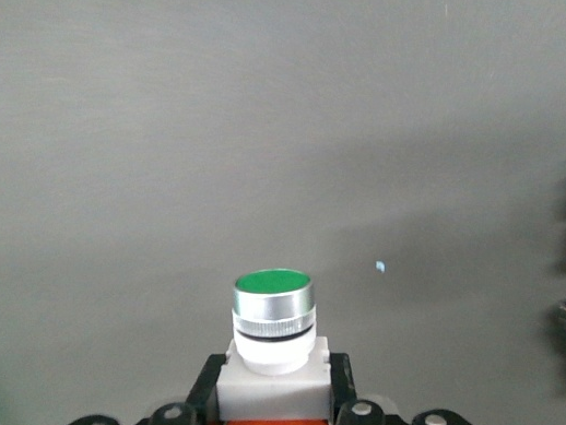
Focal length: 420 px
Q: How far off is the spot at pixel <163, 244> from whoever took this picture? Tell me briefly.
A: Around 28.0 cm.
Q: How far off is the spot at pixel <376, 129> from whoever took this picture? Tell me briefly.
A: Around 25.5 cm.
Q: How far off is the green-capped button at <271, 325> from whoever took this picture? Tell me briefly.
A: Around 13.2 cm.
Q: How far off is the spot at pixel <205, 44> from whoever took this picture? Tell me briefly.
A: Around 24.9 cm.
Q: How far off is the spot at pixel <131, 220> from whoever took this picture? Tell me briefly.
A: Around 27.7 cm.
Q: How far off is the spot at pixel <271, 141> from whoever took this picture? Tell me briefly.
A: Around 26.1 cm.
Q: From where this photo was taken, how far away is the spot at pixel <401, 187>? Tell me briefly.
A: Depth: 26.3 cm.
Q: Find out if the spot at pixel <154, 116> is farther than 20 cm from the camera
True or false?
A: true
